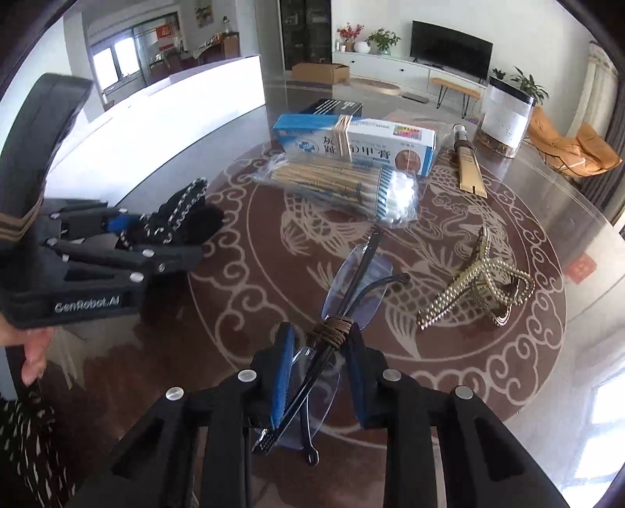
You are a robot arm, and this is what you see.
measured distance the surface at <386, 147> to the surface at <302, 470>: 222 millimeters
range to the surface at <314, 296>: 143 millimeters
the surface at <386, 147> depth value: 170 millimeters
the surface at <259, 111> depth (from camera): 331 millimeters
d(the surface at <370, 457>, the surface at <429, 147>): 203 millimeters
